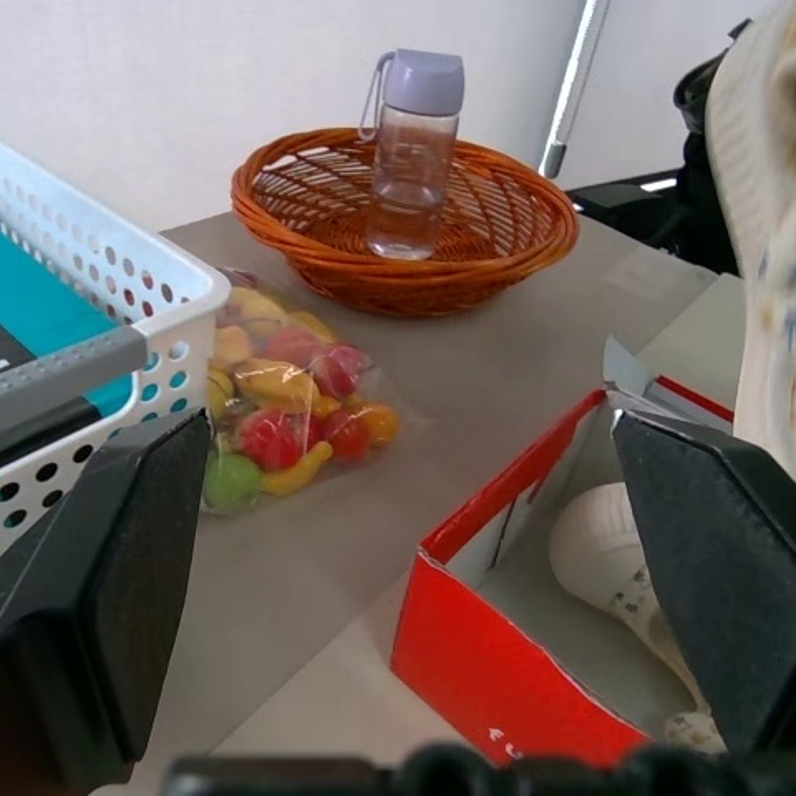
**Question:** open gripper how much for the lid located at <423, 82>, in inches?
**Answer:** About 2.1 inches.

**Question:** distance camera the lid located at <423, 82>
(in inches)
**Answer:** About 16.5 inches.

